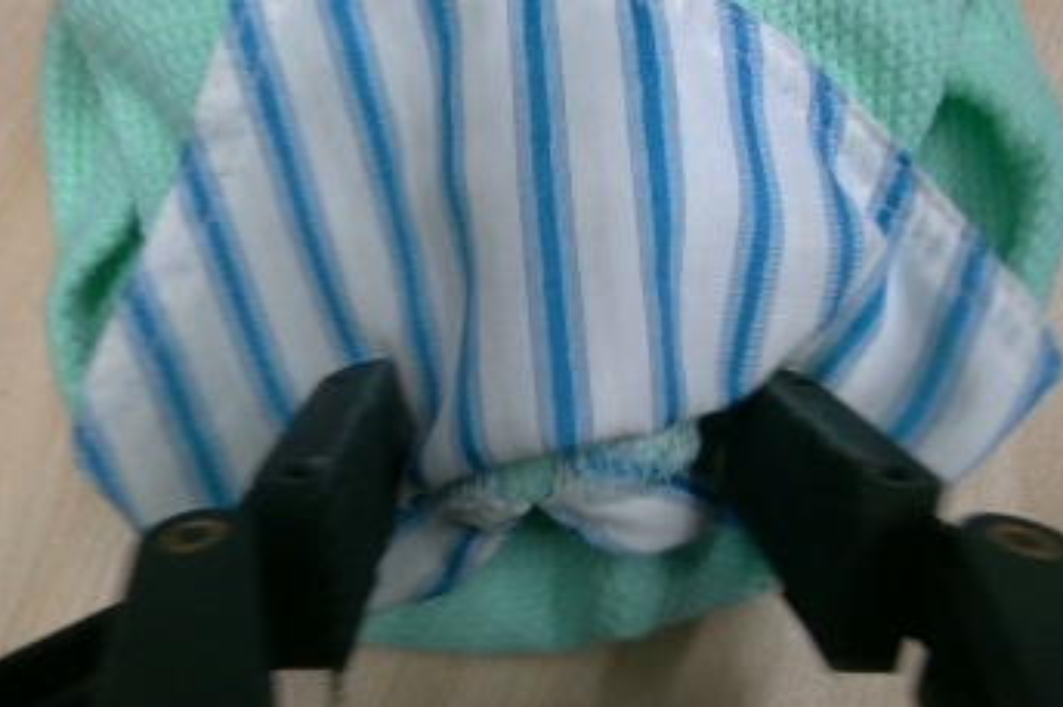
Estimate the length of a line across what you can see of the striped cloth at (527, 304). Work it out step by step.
True size ≈ 12.0 cm
Opposite edges: (122, 304), (1036, 304)
Size in the image = 1036 − 122 = 914 px
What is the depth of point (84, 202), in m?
0.103
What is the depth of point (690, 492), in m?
0.089
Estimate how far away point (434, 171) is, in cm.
8.5
